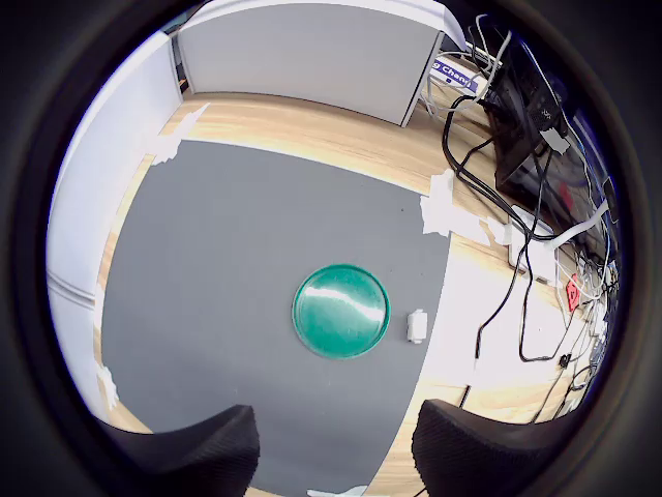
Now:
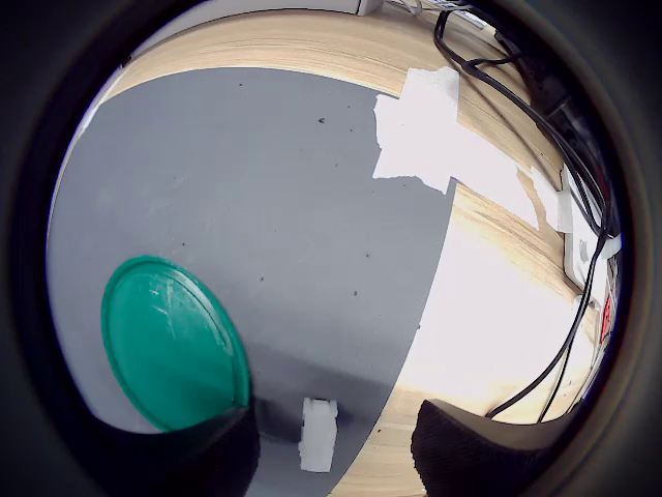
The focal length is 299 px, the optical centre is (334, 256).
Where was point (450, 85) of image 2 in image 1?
[449, 181]
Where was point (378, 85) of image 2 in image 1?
[419, 189]
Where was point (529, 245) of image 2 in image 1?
[485, 253]
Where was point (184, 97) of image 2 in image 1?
[327, 184]
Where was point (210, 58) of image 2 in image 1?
[329, 155]
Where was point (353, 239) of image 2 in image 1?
[418, 256]
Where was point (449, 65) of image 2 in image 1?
[449, 167]
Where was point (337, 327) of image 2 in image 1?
[417, 286]
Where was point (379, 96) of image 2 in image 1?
[421, 197]
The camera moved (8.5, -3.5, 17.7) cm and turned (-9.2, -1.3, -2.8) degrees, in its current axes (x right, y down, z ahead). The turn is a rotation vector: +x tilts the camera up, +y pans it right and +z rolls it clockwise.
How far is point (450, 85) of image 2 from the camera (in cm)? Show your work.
Same point in image 1: (449, 181)
Lens distortion: too large to triangulate
Depth ~ 11.7 cm
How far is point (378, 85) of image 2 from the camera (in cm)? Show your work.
Same point in image 1: (419, 189)
Lens distortion: too large to triangulate
Depth ~ 11.2 cm
